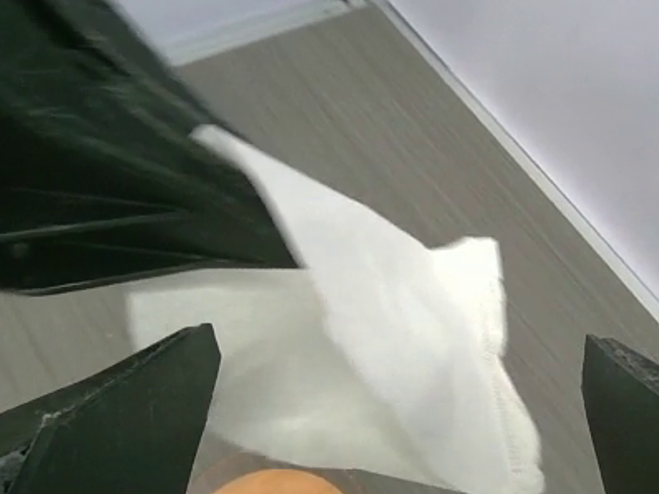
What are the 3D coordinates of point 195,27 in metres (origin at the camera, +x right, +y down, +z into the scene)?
(-0.167, -0.277, 0.853)

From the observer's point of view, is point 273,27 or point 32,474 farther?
point 273,27

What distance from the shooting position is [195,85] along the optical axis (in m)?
0.766

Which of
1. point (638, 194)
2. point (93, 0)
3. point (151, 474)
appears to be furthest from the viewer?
point (638, 194)

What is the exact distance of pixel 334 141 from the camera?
0.747 m

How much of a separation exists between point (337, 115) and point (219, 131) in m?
0.620

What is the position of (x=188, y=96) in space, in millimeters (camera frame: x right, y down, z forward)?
(-33, -36, 161)

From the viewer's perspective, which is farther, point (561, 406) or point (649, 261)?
point (649, 261)

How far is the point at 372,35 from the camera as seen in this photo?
84.5 centimetres

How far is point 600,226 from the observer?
72.8 centimetres

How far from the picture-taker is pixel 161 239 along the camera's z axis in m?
0.171

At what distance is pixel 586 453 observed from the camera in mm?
588

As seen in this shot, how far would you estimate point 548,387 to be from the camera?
0.619 m

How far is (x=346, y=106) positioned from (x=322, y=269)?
2.128 ft

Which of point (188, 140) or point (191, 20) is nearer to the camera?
point (188, 140)

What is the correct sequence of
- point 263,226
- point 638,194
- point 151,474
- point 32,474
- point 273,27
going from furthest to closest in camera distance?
point 273,27 > point 638,194 > point 263,226 > point 151,474 > point 32,474

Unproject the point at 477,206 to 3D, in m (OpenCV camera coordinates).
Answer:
(0.167, -0.046, 0.724)

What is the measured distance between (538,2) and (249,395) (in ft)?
2.098

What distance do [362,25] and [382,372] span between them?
0.778 m

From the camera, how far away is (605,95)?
2.144 ft

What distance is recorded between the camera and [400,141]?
75.9cm

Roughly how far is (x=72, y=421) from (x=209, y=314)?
83 mm
